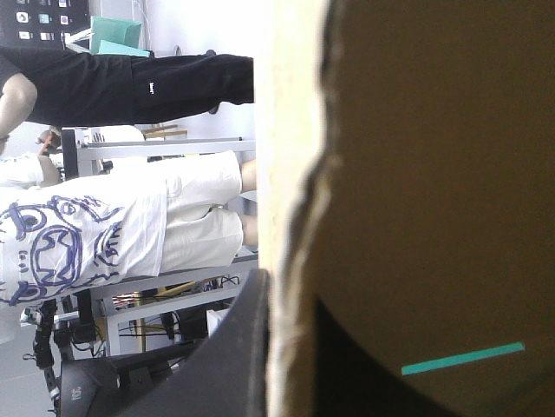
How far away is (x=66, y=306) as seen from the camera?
9.494 feet

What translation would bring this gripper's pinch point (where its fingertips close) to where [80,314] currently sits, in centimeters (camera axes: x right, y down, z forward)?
(-115.7, 72.6, 246.1)

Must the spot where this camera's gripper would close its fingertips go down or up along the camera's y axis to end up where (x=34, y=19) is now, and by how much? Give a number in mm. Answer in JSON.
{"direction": "up", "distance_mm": 1553}

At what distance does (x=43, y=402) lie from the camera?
280.5 cm

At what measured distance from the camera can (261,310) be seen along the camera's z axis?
93 mm

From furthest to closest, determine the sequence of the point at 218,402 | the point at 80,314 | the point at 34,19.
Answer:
the point at 34,19 > the point at 80,314 > the point at 218,402

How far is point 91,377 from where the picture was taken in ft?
6.387

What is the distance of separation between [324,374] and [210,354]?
0.020m

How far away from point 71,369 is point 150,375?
0.393 metres

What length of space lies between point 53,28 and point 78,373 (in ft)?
10.837

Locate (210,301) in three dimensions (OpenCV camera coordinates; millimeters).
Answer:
(-478, 852, 3215)

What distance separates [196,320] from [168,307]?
0.314 m

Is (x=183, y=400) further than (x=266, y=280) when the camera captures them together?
No

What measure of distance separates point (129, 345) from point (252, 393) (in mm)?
3676

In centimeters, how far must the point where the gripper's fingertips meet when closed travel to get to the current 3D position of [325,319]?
3.3

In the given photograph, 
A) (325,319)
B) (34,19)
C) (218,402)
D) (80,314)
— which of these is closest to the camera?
(218,402)

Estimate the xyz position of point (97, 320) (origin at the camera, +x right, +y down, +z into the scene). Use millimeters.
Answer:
(-1128, 850, 2765)

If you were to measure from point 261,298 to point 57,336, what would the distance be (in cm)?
300.2

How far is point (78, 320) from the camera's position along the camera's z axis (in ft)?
8.754

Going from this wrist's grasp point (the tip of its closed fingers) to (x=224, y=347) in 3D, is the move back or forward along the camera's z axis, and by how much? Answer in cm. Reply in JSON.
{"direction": "back", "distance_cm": 4.2}

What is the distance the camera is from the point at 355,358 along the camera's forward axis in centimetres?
7.4

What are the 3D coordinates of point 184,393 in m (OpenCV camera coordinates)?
(-0.013, 0.030, 0.064)

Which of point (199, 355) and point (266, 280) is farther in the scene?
point (266, 280)

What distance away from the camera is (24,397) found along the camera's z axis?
2771mm

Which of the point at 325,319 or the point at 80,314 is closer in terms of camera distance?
the point at 325,319

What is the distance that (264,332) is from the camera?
0.086 m

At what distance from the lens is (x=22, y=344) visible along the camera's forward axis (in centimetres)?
278.0
